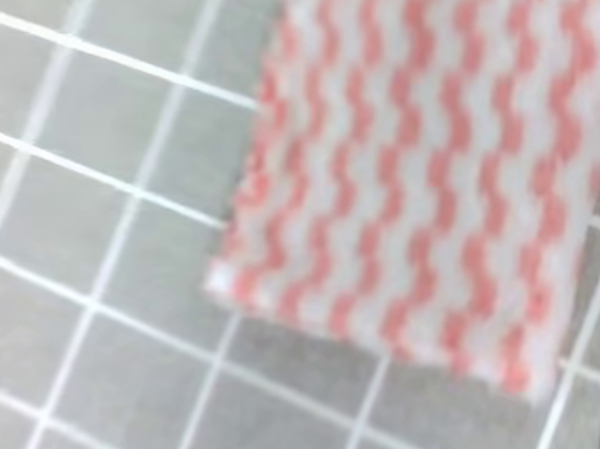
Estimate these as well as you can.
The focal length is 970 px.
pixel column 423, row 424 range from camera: 27 centimetres
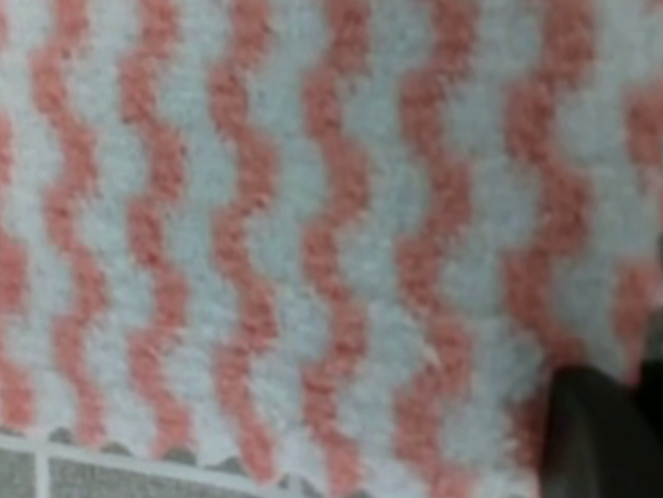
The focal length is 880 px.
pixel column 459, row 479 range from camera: 13 centimetres
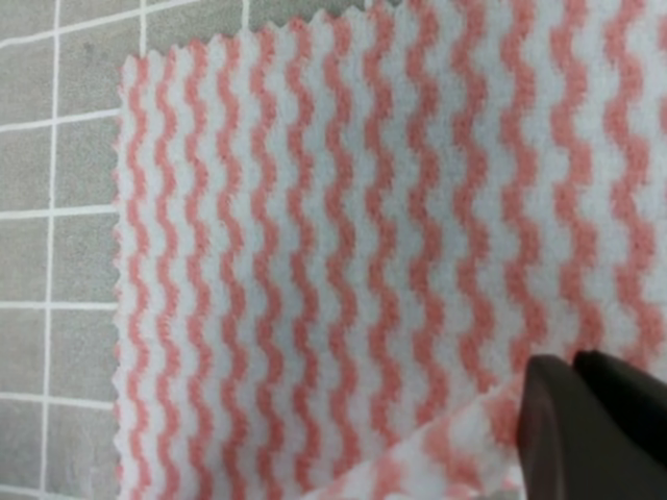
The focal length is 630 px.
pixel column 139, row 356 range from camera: 25 centimetres
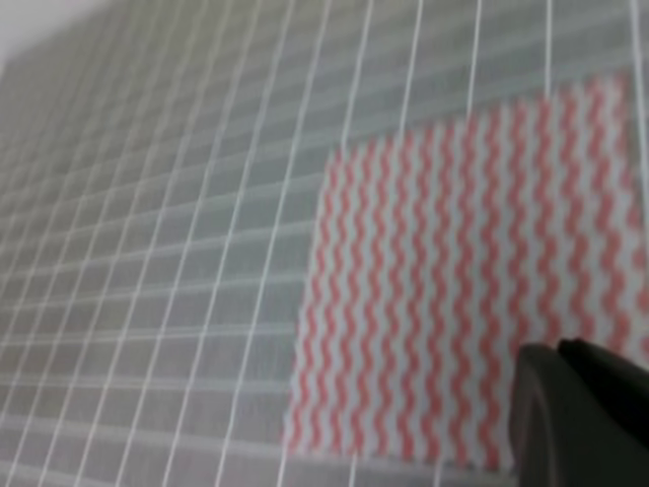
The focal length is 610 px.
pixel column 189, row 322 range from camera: 45 centimetres
